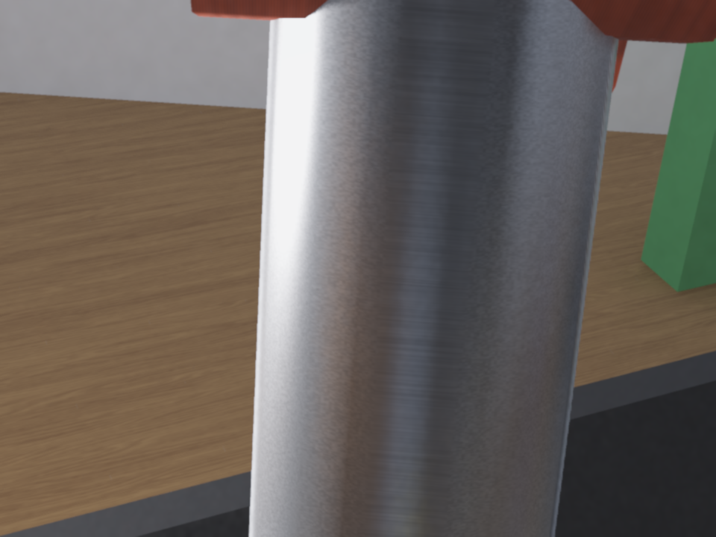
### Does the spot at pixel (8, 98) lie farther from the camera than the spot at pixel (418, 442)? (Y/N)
Y

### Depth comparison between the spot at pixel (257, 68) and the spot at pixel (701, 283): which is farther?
the spot at pixel (257, 68)

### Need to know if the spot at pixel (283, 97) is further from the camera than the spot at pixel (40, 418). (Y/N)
N

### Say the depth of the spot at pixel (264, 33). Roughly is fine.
10 feet

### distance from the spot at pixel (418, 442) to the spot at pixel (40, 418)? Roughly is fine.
6 feet

